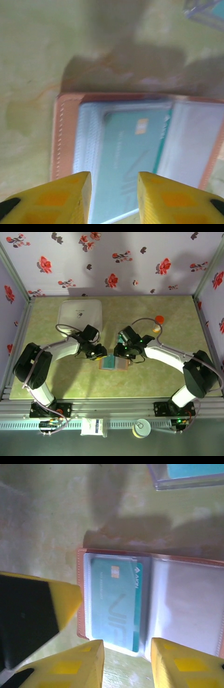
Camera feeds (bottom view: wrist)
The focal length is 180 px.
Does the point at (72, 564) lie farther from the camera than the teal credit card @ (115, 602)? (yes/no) Yes.
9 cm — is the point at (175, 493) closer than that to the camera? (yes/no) No.
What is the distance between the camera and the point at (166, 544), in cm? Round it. That's 15 cm.
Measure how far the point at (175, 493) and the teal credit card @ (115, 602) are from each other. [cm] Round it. They're about 11 cm apart.
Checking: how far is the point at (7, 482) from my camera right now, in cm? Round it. It's about 24 cm away.
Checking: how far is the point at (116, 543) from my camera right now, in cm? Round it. About 18 cm.
